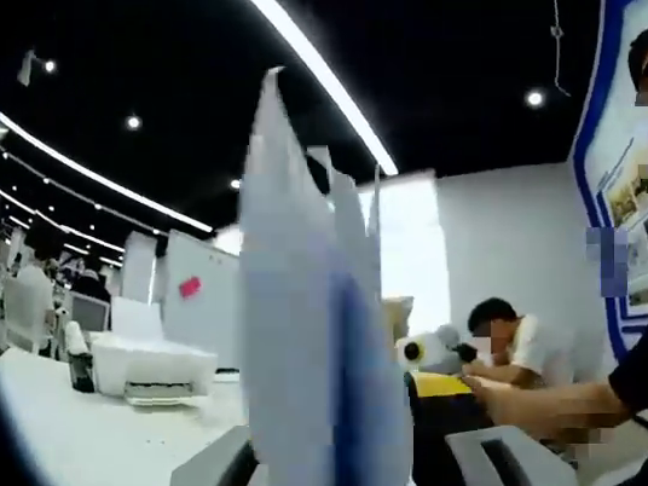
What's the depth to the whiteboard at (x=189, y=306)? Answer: Looks like 1.0m.
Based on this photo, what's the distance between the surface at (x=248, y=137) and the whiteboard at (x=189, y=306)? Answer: They're about 2.3m apart.
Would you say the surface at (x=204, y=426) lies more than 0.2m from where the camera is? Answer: Yep.
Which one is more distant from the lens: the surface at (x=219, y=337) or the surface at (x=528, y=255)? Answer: The surface at (x=528, y=255), I'd say.
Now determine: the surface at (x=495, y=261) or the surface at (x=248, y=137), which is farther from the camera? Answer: Looks like the surface at (x=248, y=137).
